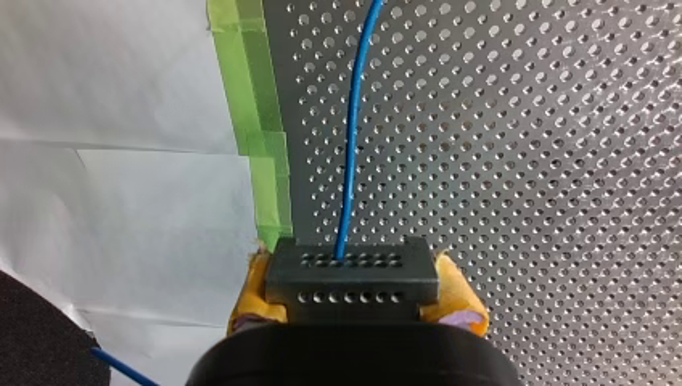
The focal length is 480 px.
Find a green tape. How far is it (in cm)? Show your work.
Position in the image: (251, 78)
Edge pixels: (233, 125), (281, 117)
Size in pixels = sqrt((281 - 233)^2 + (125 - 117)^2) = 49 px
Actual size: about 4.9 cm
Distance = focal length * actual size / size in pixels = 480 * 4.9 / 49 = 48.0 cm
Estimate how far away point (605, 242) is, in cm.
47.7
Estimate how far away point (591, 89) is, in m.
0.413
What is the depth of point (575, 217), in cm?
47.0
